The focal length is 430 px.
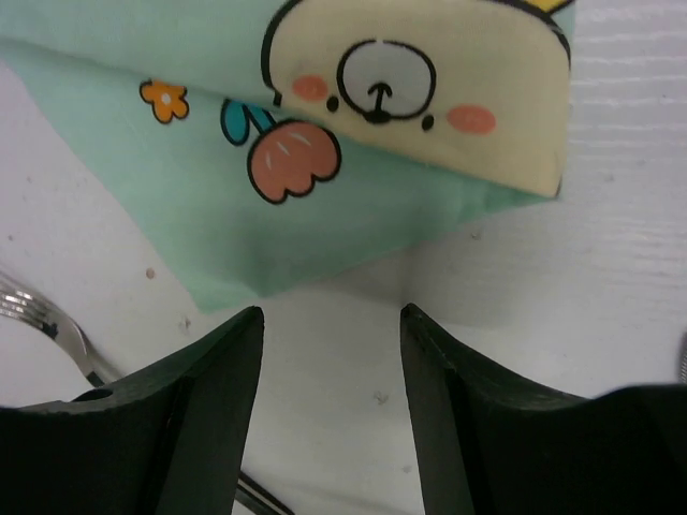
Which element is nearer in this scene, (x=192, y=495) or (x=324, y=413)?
(x=192, y=495)

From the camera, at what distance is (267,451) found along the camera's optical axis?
8.29 inches

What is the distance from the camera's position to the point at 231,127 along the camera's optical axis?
12.9 centimetres

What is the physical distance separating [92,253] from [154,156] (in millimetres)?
59

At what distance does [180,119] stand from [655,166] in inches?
5.30

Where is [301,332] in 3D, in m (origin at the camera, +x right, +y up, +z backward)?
(-0.017, -0.028, -0.165)

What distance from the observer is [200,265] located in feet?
0.526

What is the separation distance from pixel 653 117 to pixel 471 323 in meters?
0.077

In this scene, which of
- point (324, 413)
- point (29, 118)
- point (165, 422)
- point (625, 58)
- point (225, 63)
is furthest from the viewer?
point (324, 413)

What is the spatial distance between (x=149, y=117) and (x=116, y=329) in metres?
0.106

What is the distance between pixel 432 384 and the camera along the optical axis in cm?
9.4

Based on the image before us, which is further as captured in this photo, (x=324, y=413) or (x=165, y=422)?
(x=324, y=413)

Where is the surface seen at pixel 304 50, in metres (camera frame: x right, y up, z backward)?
(-0.011, 0.056, -0.113)

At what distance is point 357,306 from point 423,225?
40 mm

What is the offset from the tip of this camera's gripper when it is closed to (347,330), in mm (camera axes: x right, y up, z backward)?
(6, -7, -10)

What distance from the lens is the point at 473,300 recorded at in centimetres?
14.0

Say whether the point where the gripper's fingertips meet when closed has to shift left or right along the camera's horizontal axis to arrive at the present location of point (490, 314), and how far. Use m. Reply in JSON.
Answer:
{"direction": "right", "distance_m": 0.053}

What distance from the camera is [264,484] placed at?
0.227m

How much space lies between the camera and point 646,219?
114 millimetres

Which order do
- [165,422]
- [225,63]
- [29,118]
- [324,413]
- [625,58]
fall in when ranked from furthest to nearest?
[324,413] → [29,118] → [225,63] → [625,58] → [165,422]

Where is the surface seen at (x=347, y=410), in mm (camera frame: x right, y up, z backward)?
(1, -64, -182)

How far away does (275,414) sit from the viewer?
19.5cm

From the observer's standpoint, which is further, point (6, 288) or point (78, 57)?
point (6, 288)

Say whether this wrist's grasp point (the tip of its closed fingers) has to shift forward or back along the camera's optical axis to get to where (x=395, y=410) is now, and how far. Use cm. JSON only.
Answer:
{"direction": "forward", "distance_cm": 2.6}

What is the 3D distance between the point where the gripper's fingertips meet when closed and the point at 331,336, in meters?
0.017

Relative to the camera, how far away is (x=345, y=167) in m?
0.127

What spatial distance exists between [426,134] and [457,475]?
0.084 m
